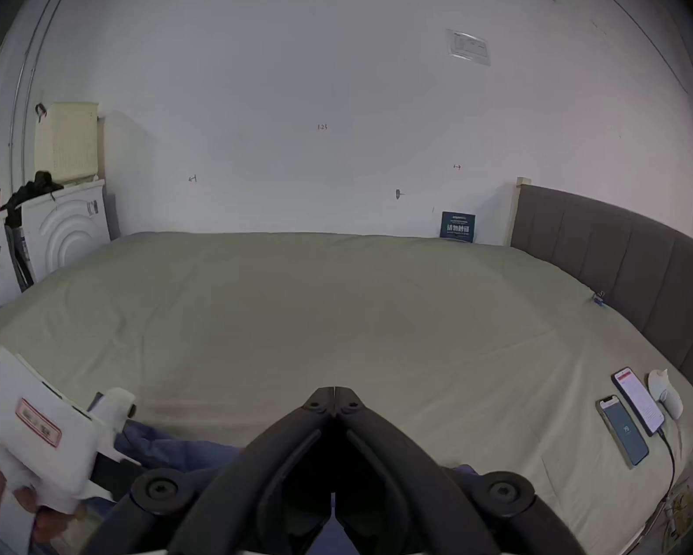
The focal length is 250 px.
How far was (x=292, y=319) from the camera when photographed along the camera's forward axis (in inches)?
16.90

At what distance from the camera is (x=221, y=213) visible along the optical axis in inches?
41.75

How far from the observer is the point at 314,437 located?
2.88 inches

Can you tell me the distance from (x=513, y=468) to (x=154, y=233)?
1503mm

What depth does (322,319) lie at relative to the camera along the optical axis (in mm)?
437

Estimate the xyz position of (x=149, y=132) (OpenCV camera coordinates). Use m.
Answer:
(-1.004, -0.756, 0.868)

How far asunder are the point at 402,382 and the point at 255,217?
1.001m

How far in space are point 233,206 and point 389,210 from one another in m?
0.716

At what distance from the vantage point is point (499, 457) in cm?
19.7

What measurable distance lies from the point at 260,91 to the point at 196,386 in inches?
44.44

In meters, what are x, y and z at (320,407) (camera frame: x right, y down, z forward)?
(-0.010, 0.051, 0.089)

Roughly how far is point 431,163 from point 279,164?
2.166 feet

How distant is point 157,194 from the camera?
39.54 inches

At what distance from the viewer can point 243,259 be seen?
2.289 feet

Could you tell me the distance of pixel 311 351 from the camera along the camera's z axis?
0.358m

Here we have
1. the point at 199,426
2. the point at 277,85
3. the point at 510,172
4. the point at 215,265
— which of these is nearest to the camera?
the point at 199,426

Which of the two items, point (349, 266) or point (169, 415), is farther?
point (349, 266)

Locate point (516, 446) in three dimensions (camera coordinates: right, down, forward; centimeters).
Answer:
(20.3, 19.8, 20.4)

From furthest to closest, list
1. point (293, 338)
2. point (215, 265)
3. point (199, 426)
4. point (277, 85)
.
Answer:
1. point (277, 85)
2. point (215, 265)
3. point (293, 338)
4. point (199, 426)

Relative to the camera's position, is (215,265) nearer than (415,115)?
Yes

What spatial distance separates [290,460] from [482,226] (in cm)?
126.8

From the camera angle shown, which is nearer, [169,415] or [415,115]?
[169,415]

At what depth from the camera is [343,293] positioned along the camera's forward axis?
53.2 centimetres
